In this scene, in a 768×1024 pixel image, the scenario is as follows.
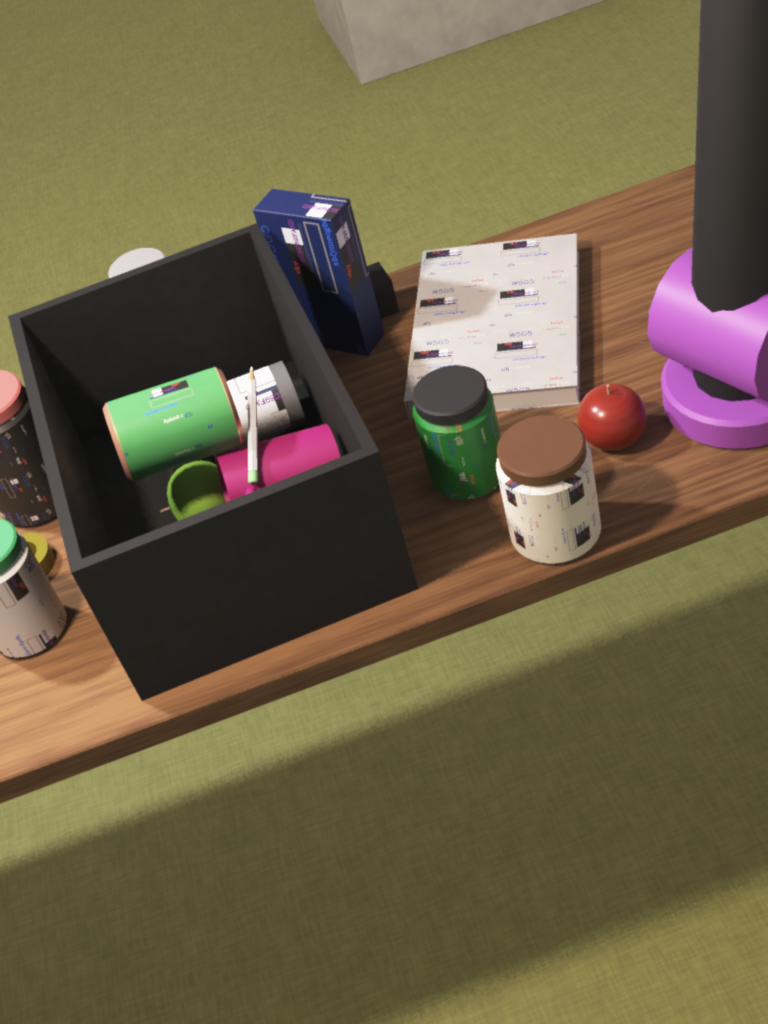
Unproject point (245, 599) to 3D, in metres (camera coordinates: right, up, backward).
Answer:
(-0.116, -0.073, -1.163)

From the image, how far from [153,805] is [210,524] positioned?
3.354 feet

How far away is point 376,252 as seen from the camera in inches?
112.61

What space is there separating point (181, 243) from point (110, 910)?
1.60 meters

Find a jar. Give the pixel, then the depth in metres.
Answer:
[457, 431], 1.221 metres

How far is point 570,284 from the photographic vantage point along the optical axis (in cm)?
144.1

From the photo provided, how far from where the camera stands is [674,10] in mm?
3301

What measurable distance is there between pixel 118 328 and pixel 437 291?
339 mm

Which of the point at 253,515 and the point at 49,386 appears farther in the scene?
the point at 49,386

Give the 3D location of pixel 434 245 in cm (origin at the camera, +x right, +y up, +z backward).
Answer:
(10.3, 54.5, -283.5)

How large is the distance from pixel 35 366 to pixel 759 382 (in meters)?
0.67

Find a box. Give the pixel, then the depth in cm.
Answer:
(323, 266), 139.8 cm

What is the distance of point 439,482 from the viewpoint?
1.28 metres

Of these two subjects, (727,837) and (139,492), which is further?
(727,837)

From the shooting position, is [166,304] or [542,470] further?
[166,304]

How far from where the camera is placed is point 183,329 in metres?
1.41

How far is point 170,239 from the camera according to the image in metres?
3.06

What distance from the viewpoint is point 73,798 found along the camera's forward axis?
204.9cm

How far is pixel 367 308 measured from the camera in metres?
1.44
